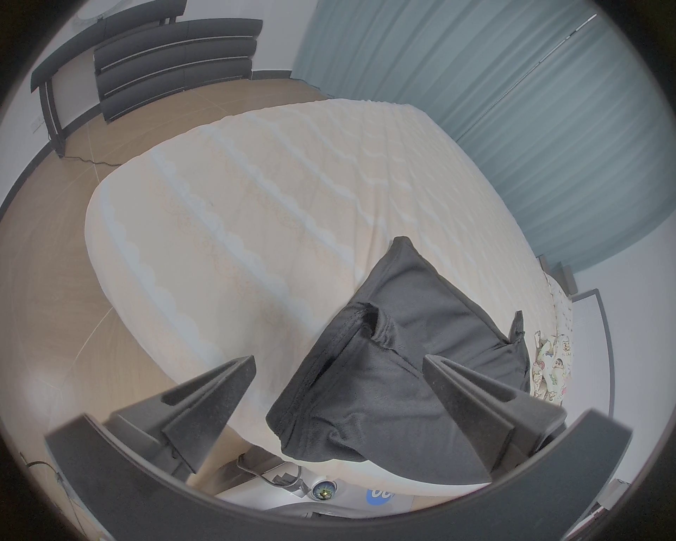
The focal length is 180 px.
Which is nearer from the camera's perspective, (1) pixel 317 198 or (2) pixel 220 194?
(2) pixel 220 194

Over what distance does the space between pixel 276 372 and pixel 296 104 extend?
433 millimetres

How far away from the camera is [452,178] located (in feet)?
1.59

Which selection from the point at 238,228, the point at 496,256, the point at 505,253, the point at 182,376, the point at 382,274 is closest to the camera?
the point at 182,376

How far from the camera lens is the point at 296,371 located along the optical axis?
0.14 meters

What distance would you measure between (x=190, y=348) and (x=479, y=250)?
53.6 cm

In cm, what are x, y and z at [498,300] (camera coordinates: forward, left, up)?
(34.1, -38.2, -7.0)

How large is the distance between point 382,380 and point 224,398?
0.14m

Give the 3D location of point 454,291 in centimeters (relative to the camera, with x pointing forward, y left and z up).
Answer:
(24.9, -17.8, -3.2)

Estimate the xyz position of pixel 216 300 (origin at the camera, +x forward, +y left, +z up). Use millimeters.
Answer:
(130, 97, -24)

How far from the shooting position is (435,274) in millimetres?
238

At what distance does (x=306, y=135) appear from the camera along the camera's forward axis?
0.25m

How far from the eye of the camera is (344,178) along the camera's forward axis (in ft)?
0.82

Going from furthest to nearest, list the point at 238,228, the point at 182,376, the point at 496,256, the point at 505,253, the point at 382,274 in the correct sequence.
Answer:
the point at 505,253 > the point at 496,256 > the point at 382,274 > the point at 238,228 > the point at 182,376

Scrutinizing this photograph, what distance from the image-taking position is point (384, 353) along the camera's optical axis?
0.17 meters

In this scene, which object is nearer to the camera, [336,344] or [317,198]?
[336,344]

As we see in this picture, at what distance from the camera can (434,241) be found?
11.29 inches

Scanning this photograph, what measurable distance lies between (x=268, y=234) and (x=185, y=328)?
0.361ft

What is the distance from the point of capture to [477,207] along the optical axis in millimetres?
495

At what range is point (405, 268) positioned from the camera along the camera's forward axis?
213mm

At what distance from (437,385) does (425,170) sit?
481 mm

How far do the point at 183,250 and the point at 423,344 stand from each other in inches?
10.23
